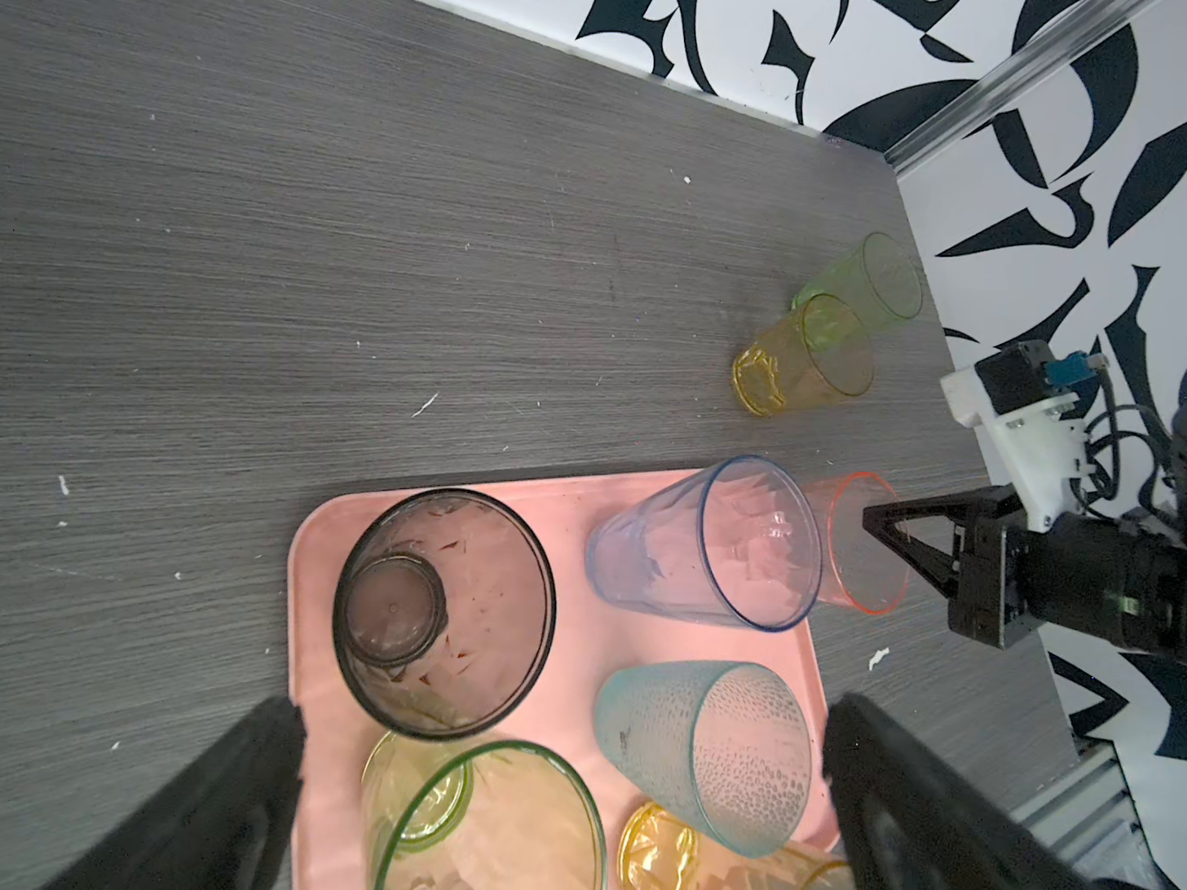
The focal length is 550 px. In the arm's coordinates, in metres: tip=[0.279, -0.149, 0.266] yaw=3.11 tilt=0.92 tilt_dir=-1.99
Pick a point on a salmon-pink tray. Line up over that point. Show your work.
Salmon-pink tray: pixel (607, 637)
Going straight down, the gripper lands at: (358, 670)
Error right in the image ≈ 0.162 m
Error up in the image ≈ 0.015 m
Image right, in the arm's axes = (cos(yaw), sin(yaw)) = (cos(3.11), sin(3.11)) = (-1.000, 0.032)
Image up, in the arm's axes = (-sin(yaw), cos(yaw)) = (-0.032, -1.000)
Move = error right × image right + error up × image up = 0.162 × (-1.000, 0.032) + 0.015 × (-0.032, -1.000) = (-0.162, -0.010) m
Goal = tip + move = (0.279, -0.149) + (-0.162, -0.010) = (0.117, -0.159) m
Length of the move = √((-0.162)² + (-0.010)²) = 0.162 m
Lined up before the move (within 0.02 m)? 0.162 ≥ 0.02, so no
